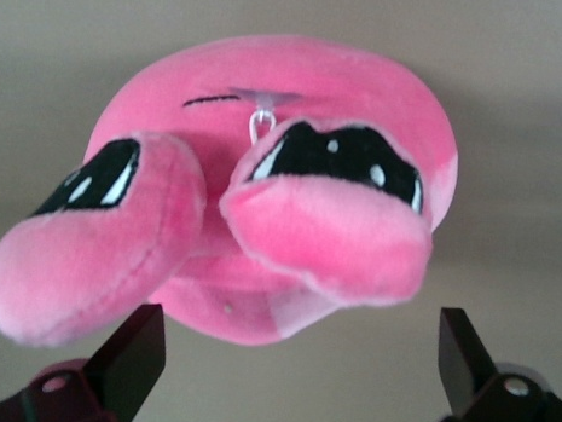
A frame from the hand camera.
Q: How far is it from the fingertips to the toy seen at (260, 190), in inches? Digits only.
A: 2.7
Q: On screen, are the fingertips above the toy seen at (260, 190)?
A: no
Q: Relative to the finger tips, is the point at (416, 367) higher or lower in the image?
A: lower
